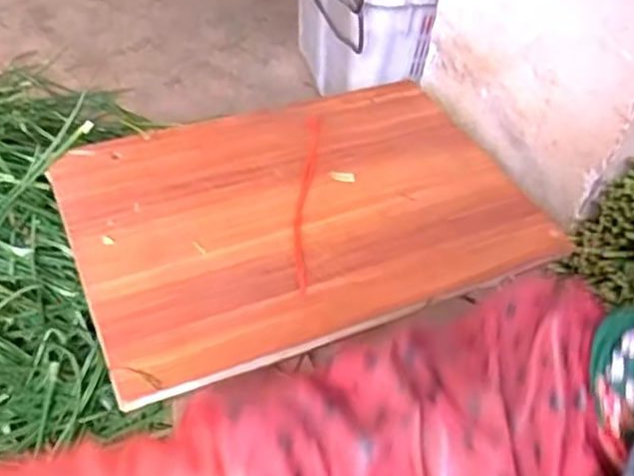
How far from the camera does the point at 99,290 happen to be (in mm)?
696

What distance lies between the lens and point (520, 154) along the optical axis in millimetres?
990

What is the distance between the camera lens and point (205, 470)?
268 millimetres

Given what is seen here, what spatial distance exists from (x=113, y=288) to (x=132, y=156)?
21.6cm

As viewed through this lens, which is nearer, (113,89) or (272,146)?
(272,146)

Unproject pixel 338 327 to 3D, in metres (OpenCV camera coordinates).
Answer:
(0.022, 0.094, 0.705)

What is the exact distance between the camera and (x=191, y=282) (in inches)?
28.43

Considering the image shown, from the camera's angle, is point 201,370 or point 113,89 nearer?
point 201,370

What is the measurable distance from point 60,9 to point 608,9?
1278 mm

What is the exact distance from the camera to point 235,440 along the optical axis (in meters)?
0.272

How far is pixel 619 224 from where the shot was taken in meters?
0.870

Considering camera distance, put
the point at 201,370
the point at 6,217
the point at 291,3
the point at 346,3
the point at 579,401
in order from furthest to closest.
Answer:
the point at 291,3 > the point at 346,3 > the point at 6,217 > the point at 201,370 > the point at 579,401

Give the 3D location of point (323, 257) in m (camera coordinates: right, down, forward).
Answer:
(0.007, 0.022, 0.754)

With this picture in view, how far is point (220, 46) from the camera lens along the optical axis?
64.56 inches

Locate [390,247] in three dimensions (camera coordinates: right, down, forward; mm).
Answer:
(84, 12, 782)

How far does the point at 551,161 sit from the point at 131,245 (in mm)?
580

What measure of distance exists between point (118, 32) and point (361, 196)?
0.947 m

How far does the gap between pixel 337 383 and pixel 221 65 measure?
4.315 feet

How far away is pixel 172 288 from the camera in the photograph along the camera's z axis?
28.09 inches

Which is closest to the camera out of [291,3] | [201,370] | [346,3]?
[201,370]

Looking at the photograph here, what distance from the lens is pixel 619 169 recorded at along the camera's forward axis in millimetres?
871

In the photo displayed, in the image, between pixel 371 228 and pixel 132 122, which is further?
pixel 132 122

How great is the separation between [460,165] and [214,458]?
68.4 centimetres
